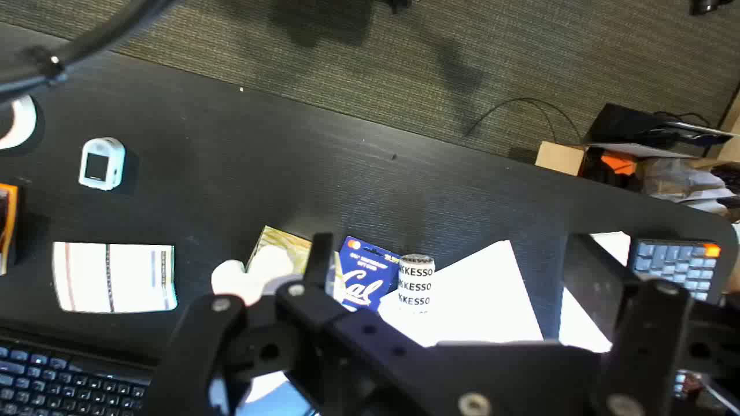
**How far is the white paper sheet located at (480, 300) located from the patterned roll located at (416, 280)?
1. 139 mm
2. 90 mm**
1

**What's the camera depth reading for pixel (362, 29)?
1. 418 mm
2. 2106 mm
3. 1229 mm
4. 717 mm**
3

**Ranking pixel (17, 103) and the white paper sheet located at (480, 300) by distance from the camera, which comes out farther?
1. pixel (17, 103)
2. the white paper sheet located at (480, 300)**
2

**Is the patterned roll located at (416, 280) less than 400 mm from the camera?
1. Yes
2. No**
2

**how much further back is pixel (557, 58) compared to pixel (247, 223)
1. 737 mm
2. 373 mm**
1

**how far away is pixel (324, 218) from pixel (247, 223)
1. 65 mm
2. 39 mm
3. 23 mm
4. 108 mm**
4

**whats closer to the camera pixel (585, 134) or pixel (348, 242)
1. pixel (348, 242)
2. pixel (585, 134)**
1

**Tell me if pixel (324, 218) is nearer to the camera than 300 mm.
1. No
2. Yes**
1

